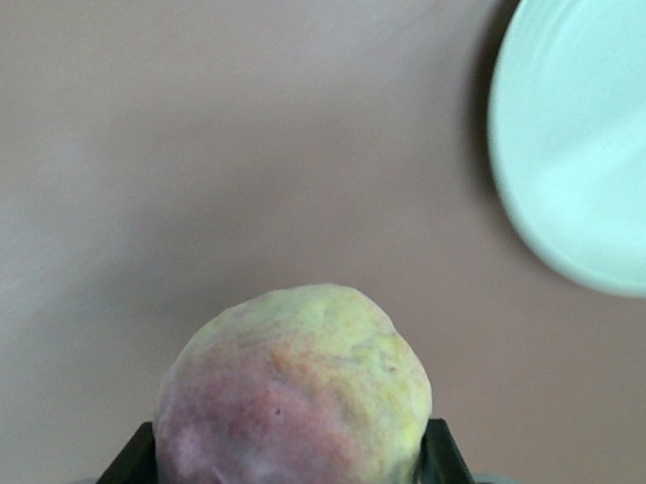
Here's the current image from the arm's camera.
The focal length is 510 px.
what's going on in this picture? a gripper with black fingers is holding a yellow-green and reddish fruit over a plain brownish-grey surface, with part of a round mint green dish off to the side.
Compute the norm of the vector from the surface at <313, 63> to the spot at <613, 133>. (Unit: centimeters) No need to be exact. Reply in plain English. Around 18 cm.
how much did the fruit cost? i can't tell what the fruit cost from a photo.
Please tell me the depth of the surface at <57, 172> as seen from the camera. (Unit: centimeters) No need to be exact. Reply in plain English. It's about 30 cm away.
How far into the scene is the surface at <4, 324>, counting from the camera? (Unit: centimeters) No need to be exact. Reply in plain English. The surface at <4, 324> sits about 32 cm away.
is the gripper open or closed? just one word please closed
